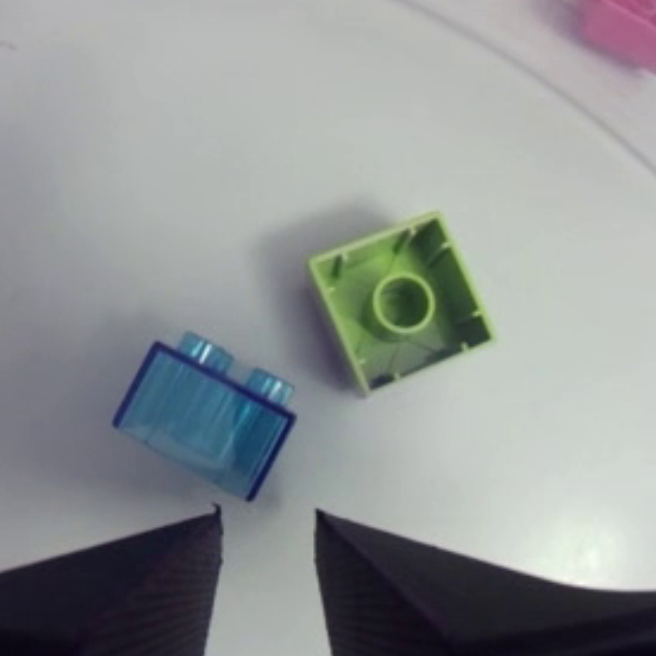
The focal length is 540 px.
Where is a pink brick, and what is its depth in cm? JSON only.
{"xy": [633, 10], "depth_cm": 10.7}
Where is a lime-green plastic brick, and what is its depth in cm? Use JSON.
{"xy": [395, 288], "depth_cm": 11.6}
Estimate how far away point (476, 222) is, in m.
0.131
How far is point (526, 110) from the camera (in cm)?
13.2
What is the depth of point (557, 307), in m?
0.130
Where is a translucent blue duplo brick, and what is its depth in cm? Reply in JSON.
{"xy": [215, 421], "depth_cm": 10.4}
